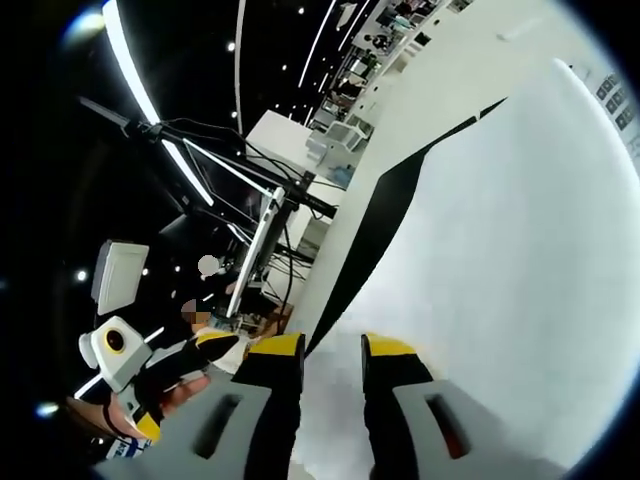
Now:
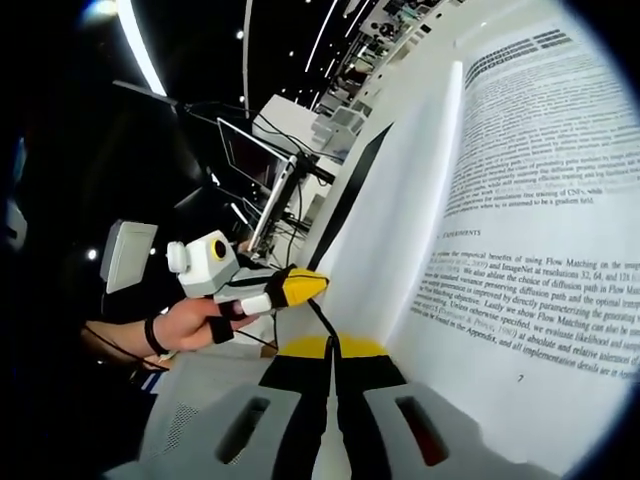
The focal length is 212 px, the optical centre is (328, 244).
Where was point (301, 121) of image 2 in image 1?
[295, 138]
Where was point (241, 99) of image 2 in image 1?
[233, 115]
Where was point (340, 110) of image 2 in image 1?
[335, 125]
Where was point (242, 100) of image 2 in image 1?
[234, 116]
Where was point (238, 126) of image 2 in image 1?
[208, 150]
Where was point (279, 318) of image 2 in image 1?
hidden
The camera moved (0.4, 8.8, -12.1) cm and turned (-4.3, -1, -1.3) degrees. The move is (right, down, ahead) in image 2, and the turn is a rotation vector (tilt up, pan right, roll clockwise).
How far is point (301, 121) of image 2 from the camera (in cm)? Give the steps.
In image 1: (295, 138)
Lens distortion: too large to triangulate
Depth by eye ≈ 399.9 cm
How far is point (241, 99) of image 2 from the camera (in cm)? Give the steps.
In image 1: (233, 115)
Lens distortion: too large to triangulate
Depth by eye ≈ 305.7 cm
